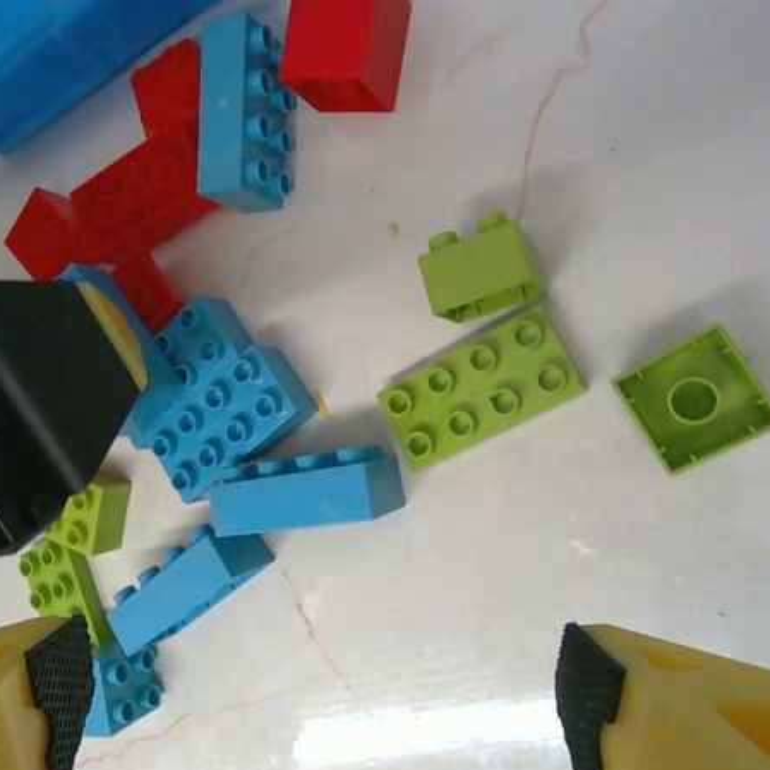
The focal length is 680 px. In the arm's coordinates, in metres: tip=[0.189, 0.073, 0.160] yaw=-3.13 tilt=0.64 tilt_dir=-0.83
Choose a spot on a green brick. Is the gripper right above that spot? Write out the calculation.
Green brick: at (698, 402)
Where the gripper would land: (518, 510)
Offset right in the image ≈ 0.051 m
Offset up in the image ≈ 0.036 m
Image right, in the arm's axes = (cos(yaw), sin(yaw)) = (cos(-3.13), sin(-3.13)) = (-1.000, -0.012)
Image up, in the arm's axes = (-sin(yaw), cos(yaw)) = (0.012, -1.000)
Move = offset right * image right + offset up * image up = 0.051 * (-1.000, -0.012) + 0.036 * (0.012, -1.000) = (-0.051, -0.037) m
Goal = tip + move = (0.189, 0.073) + (-0.051, -0.037) = (0.138, 0.036) m
Length of the move = sqrt((-0.051)^2 + (-0.037)^2) = 0.063 m
Lined up (within 0.02 m)? 0.063 >= 0.02, so no
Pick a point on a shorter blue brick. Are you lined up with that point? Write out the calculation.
Shorter blue brick: at (199, 575)
Where the gripper would land: (518, 510)
Offset right in the image ≈ -0.110 m
Offset up in the image ≈ -0.029 m
Image right, in the arm's axes = (cos(yaw), sin(yaw)) = (cos(-3.13), sin(-3.13)) = (-1.000, -0.012)
Image up, in the arm's axes = (-sin(yaw), cos(yaw)) = (0.012, -1.000)
Move = offset right * image right + offset up * image up = -0.110 * (-1.000, -0.012) + (-0.029) * (0.012, -1.000) = (0.110, 0.030) m
Goal = tip + move = (0.189, 0.073) + (0.110, 0.030) = (0.299, 0.103) m
Length of the move = sqrt(0.110^2 + 0.030^2) = 0.114 m
Lined up (within 0.02 m)? 0.114 >= 0.02, so no
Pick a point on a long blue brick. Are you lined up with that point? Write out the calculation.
Long blue brick: at (244, 146)
Where the gripper would land: (518, 510)
Offset right in the image ≈ -0.092 m
Offset up in the image ≈ 0.127 m
Image right, in the arm's axes = (cos(yaw), sin(yaw)) = (cos(-3.13), sin(-3.13)) = (-1.000, -0.012)
Image up, in the arm's axes = (-sin(yaw), cos(yaw)) = (0.012, -1.000)
Move = offset right * image right + offset up * image up = -0.092 * (-1.000, -0.012) + 0.127 * (0.012, -1.000) = (0.094, -0.126) m
Goal = tip + move = (0.189, 0.073) + (0.094, -0.126) = (0.283, -0.053) m
Length of the move = sqrt(0.094^2 + (-0.126)^2) = 0.157 m
Lined up (within 0.02 m)? 0.157 >= 0.02, so no
